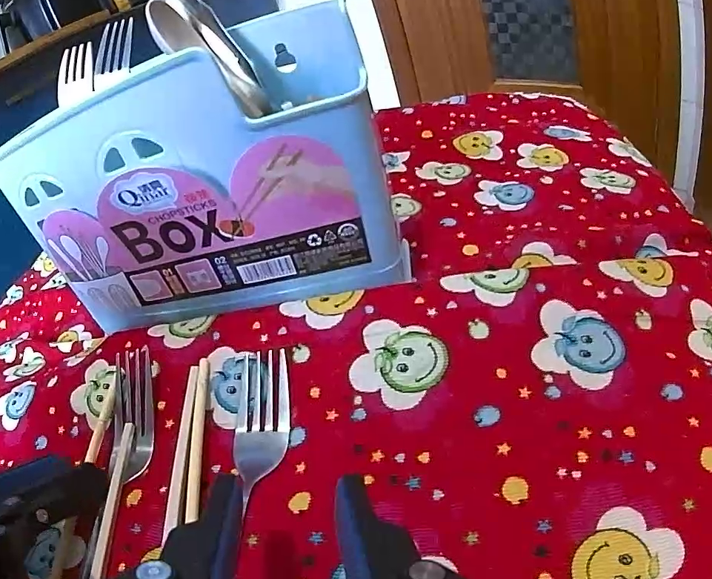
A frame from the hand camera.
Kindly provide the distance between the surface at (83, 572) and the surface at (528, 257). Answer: roughly 251mm
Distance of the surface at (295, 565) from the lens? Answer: roughly 125mm
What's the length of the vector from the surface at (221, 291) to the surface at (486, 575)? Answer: roughly 171mm
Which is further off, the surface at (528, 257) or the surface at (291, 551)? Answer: the surface at (528, 257)
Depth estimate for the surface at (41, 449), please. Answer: roughly 188mm
